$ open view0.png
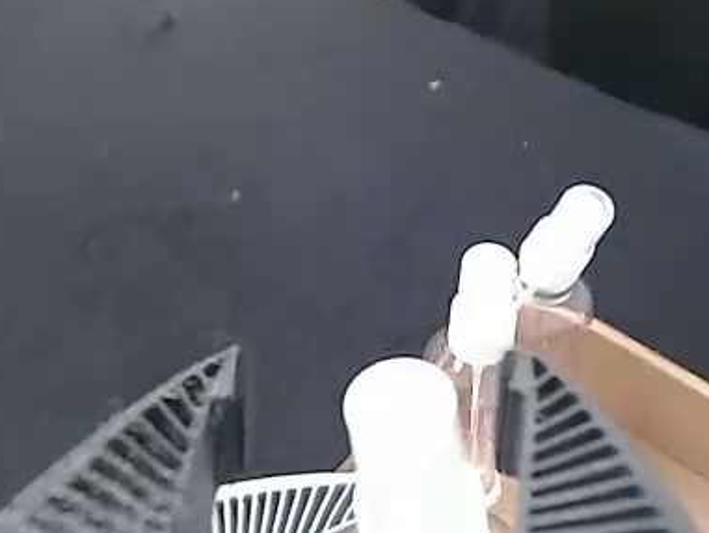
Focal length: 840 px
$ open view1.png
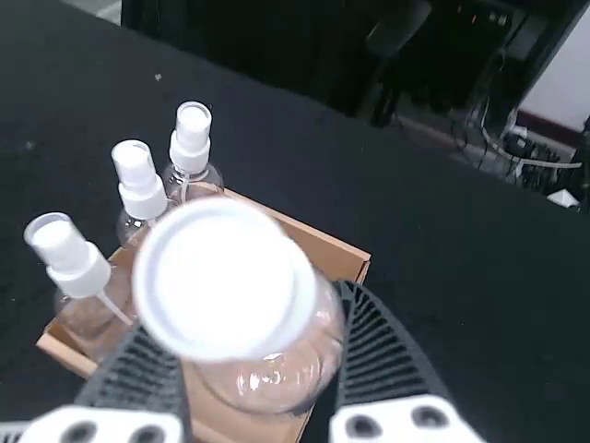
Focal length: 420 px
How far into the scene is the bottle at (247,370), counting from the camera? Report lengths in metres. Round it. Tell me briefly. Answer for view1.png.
Approximately 0.10 meters.

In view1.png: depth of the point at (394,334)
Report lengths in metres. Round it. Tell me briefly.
Close to 0.10 meters.

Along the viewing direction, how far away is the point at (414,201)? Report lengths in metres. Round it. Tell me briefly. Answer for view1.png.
Estimated at 0.38 meters.

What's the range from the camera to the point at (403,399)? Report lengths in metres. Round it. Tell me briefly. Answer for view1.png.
0.08 meters.

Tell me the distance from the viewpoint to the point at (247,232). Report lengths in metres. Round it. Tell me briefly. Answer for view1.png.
Maybe 0.08 meters.

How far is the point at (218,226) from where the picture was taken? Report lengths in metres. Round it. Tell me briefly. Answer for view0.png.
0.45 meters or so.

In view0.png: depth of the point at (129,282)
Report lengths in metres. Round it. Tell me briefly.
Roughly 0.43 meters from the viewpoint.

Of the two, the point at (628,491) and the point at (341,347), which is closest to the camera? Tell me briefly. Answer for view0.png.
The point at (628,491), by the look of it.

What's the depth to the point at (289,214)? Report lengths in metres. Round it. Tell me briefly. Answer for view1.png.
The point at (289,214) sits about 0.36 meters away.

